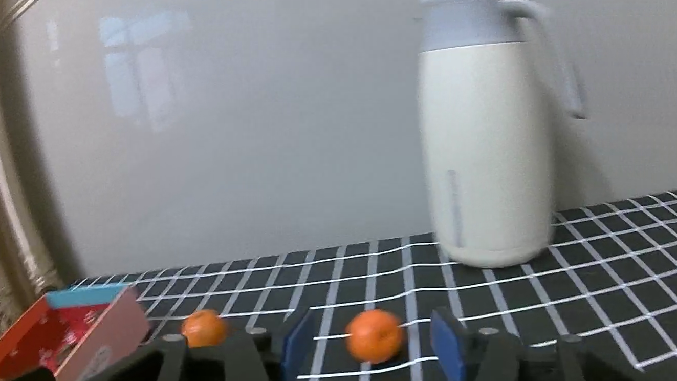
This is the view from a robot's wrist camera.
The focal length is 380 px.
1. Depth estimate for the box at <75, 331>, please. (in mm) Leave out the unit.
355
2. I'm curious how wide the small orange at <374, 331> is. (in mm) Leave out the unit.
40
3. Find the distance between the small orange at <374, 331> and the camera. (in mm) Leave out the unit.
259
